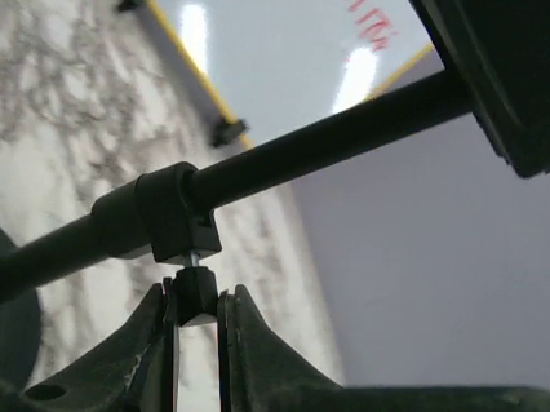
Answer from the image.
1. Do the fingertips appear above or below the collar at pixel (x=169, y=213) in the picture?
below
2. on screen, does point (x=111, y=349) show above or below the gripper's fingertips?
below
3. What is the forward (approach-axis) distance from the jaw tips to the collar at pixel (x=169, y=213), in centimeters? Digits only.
0.8
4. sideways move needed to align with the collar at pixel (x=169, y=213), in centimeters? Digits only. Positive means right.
-0.8
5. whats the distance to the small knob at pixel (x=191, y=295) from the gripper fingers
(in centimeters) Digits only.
1.6
